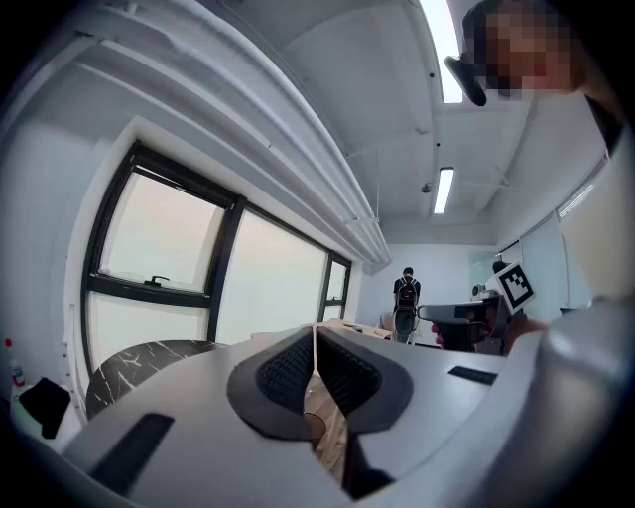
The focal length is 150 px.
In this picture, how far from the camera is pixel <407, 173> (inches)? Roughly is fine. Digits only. 90
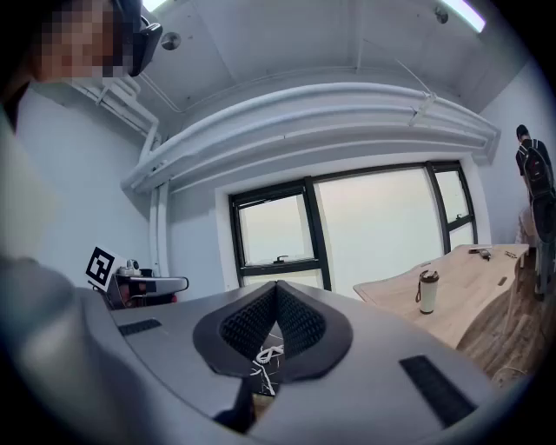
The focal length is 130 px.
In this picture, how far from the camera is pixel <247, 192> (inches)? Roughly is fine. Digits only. 58
